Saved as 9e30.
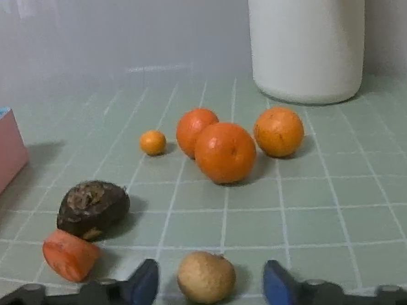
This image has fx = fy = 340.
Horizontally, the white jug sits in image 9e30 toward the right.
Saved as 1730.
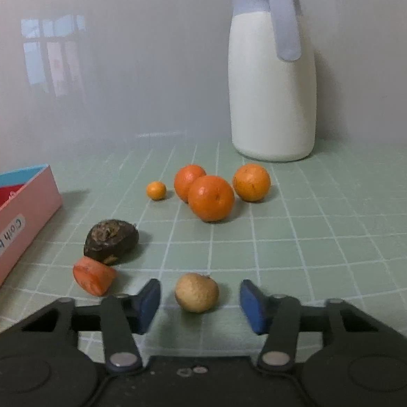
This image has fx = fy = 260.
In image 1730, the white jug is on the right.
